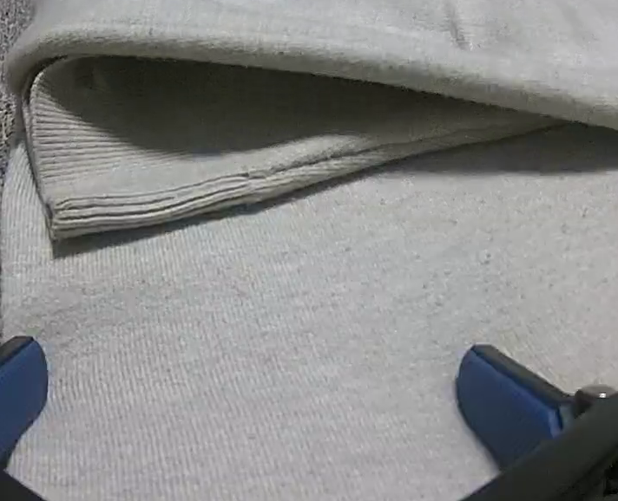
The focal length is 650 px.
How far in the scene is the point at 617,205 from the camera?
201mm

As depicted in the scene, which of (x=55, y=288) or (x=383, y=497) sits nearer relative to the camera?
(x=383, y=497)

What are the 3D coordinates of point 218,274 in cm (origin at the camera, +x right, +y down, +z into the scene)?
(-2.3, 0.6, 16.4)

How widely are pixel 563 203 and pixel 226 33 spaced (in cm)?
12.1

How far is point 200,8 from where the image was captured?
0.200 meters

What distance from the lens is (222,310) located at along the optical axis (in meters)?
0.154

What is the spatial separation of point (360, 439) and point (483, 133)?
0.126 metres

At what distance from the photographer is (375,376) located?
0.470 ft

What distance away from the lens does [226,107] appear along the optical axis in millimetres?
205

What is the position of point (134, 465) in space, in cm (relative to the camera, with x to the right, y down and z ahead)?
(-3.3, 4.3, 11.9)

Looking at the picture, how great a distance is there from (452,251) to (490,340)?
0.036 m

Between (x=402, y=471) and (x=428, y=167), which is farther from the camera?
(x=428, y=167)

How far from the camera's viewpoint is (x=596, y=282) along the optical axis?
17.2cm

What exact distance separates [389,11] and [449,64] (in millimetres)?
76

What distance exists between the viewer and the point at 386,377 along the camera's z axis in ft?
0.469

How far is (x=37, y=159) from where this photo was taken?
181 millimetres

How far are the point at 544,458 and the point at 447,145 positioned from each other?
146 millimetres

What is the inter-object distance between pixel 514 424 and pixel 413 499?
24 mm

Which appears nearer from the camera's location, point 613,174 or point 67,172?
point 67,172

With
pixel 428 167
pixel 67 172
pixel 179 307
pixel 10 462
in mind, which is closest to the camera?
pixel 10 462

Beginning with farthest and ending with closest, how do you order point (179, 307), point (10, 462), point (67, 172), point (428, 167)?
point (428, 167), point (67, 172), point (179, 307), point (10, 462)

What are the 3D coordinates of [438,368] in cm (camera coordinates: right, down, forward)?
(3.0, 2.7, 14.5)

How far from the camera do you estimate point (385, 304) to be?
160mm
